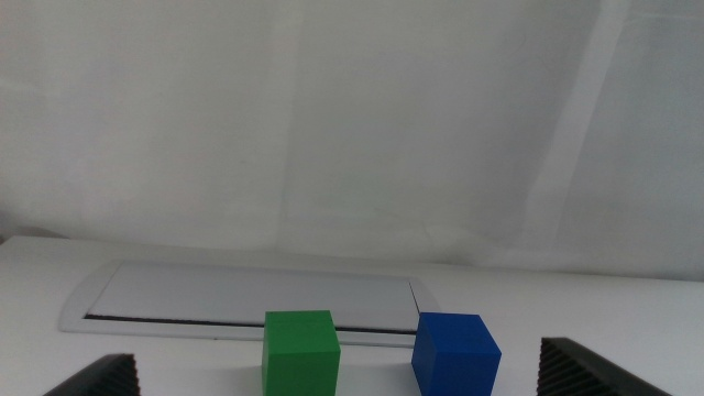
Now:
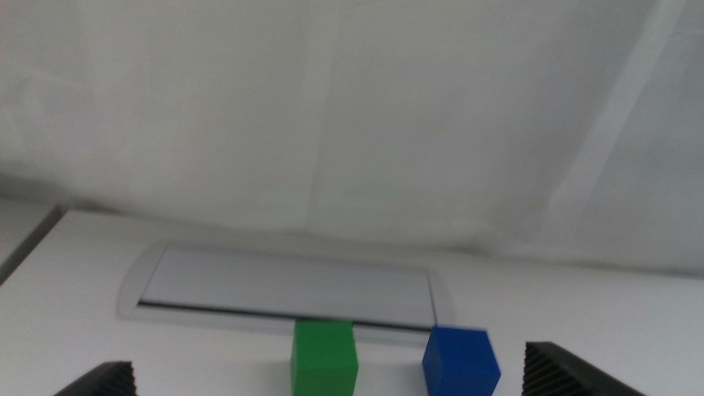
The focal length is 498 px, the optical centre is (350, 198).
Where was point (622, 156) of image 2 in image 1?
[593, 148]
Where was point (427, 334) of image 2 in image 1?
[414, 334]
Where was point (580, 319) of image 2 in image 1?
[575, 317]
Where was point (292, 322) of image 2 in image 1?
[262, 325]
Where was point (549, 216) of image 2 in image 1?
[529, 217]
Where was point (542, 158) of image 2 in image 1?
[516, 154]
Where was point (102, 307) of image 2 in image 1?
[43, 322]
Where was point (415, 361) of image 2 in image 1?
[403, 361]
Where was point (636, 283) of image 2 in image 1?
[626, 283]
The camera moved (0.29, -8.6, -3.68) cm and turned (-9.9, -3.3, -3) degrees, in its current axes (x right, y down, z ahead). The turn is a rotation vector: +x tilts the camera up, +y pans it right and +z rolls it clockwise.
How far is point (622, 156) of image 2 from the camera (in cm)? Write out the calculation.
Match in image 1: (593, 148)
Lens distortion: small
Corrected for the turn = (593, 148) rotated by (9.9, 3.3, 3) degrees = (643, 70)
Parallax in y = 70 − 156 = -86 px
Pixels from centre = 70 − 198 = -128 px
Depth = (focal length × move down − pixels from centre × move ahead) ÷ parallax = (498 × (-8.6) − (-128) × (-3.68)) ÷ (-86) = (-4282.8 − 471.04) ÷ (-86) = -4753.84 ÷ (-86) = 55.3 cm
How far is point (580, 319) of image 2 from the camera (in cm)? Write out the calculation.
Match in image 1: (575, 317)
Lens distortion: small
Corrected for the turn = (575, 317) rotated by (9.9, 3.3, 3) degrees = (599, 243)
Parallax in y = 243 − 319 = -76 px
Pixels from centre = 243 − 198 = 45 px
Depth = (focal length × move down − pixels from centre × move ahead) ÷ parallax = (498 × (-8.6) − 45 × (-3.68)) ÷ (-76) = (-4282.8 − (-165.6)) ÷ (-76) = -4117.2 ÷ (-76) = 54.2 cm
